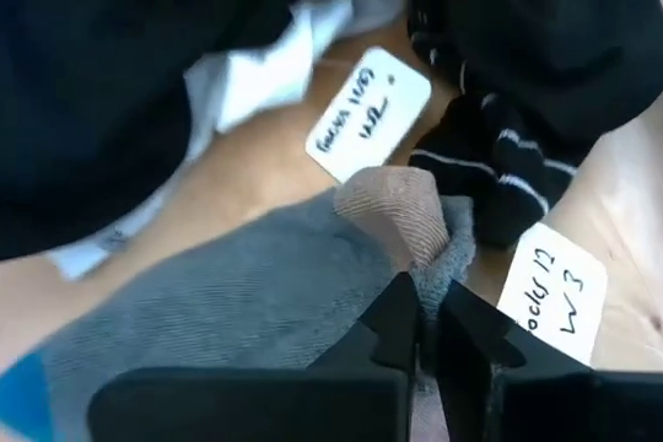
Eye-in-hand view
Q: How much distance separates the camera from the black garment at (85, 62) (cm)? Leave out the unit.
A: 12.7
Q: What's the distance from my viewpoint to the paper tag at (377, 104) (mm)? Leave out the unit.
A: 155
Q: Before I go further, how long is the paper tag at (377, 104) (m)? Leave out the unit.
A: 0.052
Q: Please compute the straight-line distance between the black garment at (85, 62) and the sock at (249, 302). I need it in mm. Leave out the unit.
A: 95
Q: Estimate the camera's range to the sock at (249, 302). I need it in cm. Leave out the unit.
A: 13.8
